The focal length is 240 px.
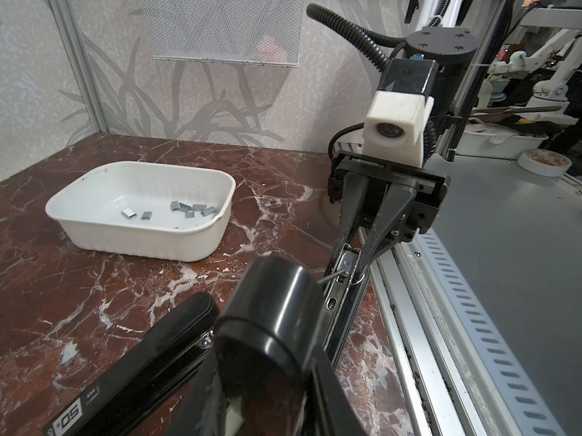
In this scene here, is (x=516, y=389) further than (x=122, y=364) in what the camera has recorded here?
Yes

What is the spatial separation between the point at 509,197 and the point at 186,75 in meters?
0.836

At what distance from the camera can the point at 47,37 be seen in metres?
0.544

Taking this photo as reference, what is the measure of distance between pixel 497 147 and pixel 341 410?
88.9 cm

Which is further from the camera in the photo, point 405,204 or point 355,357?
point 355,357

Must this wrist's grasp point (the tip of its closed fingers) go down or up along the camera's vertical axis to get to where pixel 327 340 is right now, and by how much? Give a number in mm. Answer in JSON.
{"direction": "down", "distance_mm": 32}

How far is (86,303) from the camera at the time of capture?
0.886ft

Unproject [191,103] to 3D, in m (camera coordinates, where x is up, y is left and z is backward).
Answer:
(0.317, 0.298, -0.697)

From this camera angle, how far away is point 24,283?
278 mm

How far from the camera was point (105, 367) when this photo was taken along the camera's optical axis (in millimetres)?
224

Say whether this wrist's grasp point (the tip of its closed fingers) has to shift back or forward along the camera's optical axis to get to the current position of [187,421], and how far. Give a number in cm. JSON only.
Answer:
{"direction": "back", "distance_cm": 3.6}

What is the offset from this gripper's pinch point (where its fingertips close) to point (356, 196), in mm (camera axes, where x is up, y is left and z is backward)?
(68, -66, -128)

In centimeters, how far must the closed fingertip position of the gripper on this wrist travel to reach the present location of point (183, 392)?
18.7

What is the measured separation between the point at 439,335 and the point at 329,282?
0.193 meters

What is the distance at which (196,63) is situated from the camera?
2.108ft

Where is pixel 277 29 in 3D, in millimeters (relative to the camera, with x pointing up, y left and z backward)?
(400, 34, -552)

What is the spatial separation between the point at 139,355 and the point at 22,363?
5.69 inches

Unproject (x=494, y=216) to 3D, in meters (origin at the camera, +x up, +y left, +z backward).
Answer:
(0.003, -0.388, -0.514)

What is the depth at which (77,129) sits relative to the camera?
64.5cm

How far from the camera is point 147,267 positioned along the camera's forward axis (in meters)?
0.324

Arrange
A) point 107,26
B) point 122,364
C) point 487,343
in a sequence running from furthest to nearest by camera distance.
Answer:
point 107,26
point 487,343
point 122,364

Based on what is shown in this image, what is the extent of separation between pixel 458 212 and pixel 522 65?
0.882 metres

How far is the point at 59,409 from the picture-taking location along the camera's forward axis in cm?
19.5

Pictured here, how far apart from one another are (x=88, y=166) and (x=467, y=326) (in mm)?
736

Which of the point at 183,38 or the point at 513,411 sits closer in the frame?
the point at 513,411

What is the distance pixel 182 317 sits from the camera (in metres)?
0.212

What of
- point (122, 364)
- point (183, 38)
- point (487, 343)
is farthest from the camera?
point (183, 38)
